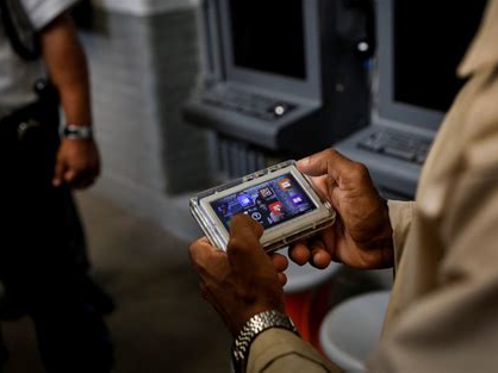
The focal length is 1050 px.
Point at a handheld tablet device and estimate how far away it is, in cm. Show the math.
Position in the image: (265, 206)
Opposite edges: (191, 210), (330, 205)
Apparent size = √((330 - 191)² + (210 - 205)²) = 139 px
Real size ≈ 13.3 cm
Distance from the camera = focal length × real size / apparent size = 1050 × 13.3 / 139 = 100.5 cm
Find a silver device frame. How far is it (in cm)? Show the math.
Position in the image: (271, 232)
Opposite edges: (191, 210), (332, 209)
Apparent size = √((332 - 191)² + (210 - 209)²) = 141 px
Real size ≈ 13.4 cm
Distance from the camera = focal length × real size / apparent size = 1050 × 13.4 / 141 = 99.8 cm
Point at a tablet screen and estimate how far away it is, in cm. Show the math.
Position in the image: (266, 203)
Opposite edges: (213, 210), (309, 197)
Apparent size = √((309 - 213)² + (210 - 197)²) = 97 px
Real size ≈ 9.2 cm
Distance from the camera = focal length × real size / apparent size = 1050 × 9.2 / 97 = 99.6 cm
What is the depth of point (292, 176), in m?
1.03
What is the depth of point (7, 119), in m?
1.43
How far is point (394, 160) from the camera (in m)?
1.48
